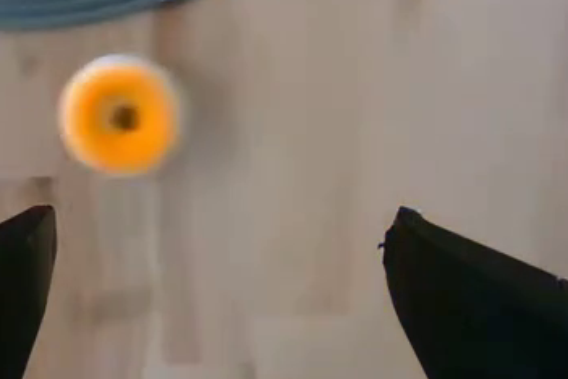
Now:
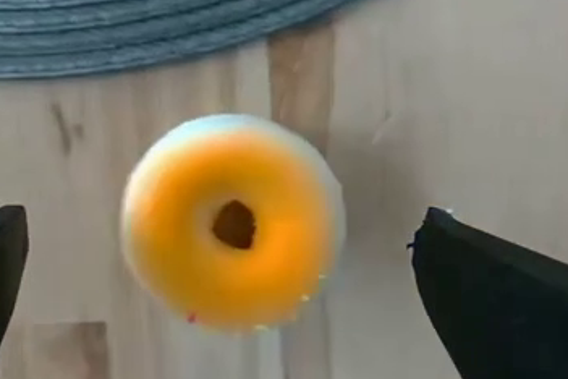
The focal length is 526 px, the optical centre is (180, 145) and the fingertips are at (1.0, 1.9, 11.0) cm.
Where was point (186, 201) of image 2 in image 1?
[99, 103]
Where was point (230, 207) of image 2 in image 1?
[124, 108]
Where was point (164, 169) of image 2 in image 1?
[86, 85]
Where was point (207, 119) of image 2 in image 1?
[113, 56]
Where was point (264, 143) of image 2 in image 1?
[143, 74]
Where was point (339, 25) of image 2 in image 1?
[191, 3]
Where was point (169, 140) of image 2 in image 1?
[89, 68]
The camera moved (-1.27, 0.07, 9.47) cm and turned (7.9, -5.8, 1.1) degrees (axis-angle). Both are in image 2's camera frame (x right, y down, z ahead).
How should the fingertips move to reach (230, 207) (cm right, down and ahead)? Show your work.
Match in image 1: (124, 108)
Lens distortion: small
Without the rotation = (124, 108) rotated by (-7.9, 5.8, -1.1) degrees = (178, 181)
Shift in x = 178 − 230 = -52 px
Pixels from centre = 178 − 180 = -2 px
Depth = (focal length × move right − pixels from centre × move ahead) / shift = (526 × (-1.27) − (-2) × 9.47) / (-52) = (-668.02 − (-18.94)) / (-52) = -649.08 / (-52) = 12.5 cm
Right of the camera = (x − centre x) × depth / focal length = (230 − 180) × 12.5 / 526 = 1.2 cm
Down from the camera = (y − centre y) × depth / focal length = (207 − 145) × 12.5 / 526 = 1.5 cm
From the fingertips = (right, down, depth) − fingertips = (1.2, 1.5, 12.5) − (1.0, 1.9, 11.0) = (0.2, -0.4, 1.5) cm
If I closed now, would that point be between the fingertips? no
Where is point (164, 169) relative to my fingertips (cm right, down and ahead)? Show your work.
Match in image 1: (86, 85)
Lens distortion: small
Without the rotation = (86, 85) rotated by (-7.9, 5.8, -1.1) degrees = (140, 159)
Shift in x = 140 − 164 = -24 px
Pixels from centre = 140 − 180 = -40 px
Depth = (focal length × move right − pixels from centre × move ahead) / shift = (526 × (-1.27) − (-40) × 9.47) / (-24) = (-668.02 − (-378.8)) / (-24) = -289.22 / (-24) = 12.1 cm
Right of the camera = (x − centre x) × depth / focal length = (164 − 180) × 12.1 / 526 = -0.4 cm
Down from the camera = (y − centre y) × depth / focal length = (169 − 145) × 12.1 / 526 = 0.6 cm
From the fingertips = (right, down, depth) − fingertips = (-0.4, 0.6, 12.1) − (1.0, 1.9, 11.0) = (-1.4, -1.3, 1.1) cm
If I closed now, would that point be between the fingertips? maybe
